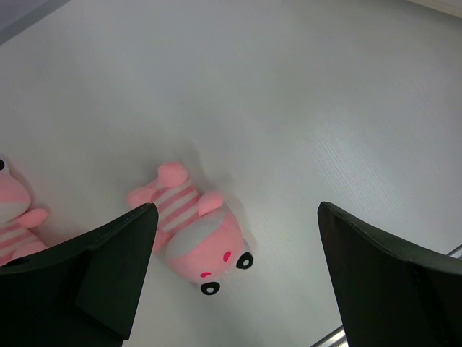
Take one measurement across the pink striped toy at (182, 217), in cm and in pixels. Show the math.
True span: about 16.7 cm
Opposite edges: (155, 180), (224, 272)
Apparent span = sqrt((224 - 155)^2 + (272 - 180)^2) = 115 px
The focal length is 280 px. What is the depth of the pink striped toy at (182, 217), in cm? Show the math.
Depth = focal length * true span / apparent span = 280 * 16.7 / 115 = 40.7 cm
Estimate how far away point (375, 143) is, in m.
0.466
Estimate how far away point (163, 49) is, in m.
0.464
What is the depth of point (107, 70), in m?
0.462
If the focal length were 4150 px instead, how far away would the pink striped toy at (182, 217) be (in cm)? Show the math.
Depth = focal length * true span / apparent span = 4150 * 16.7 / 115 = 602.7 cm
